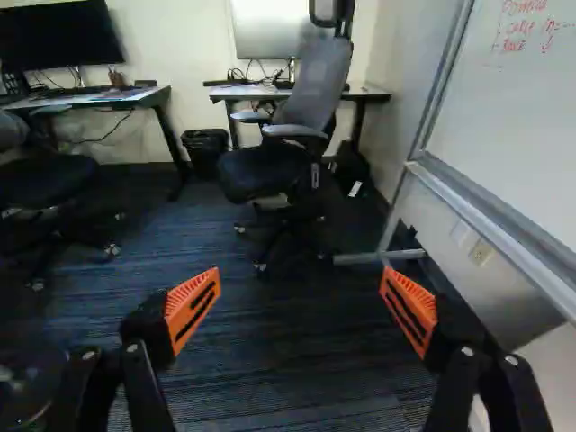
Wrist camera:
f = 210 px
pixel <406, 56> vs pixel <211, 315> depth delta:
0.30 meters
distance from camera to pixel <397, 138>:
1.50 meters
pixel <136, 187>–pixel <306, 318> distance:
1.91 meters
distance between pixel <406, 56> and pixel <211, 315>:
1.90 meters
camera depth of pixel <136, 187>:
1.93 meters
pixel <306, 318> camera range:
1.03 meters
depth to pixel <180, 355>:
0.90 meters
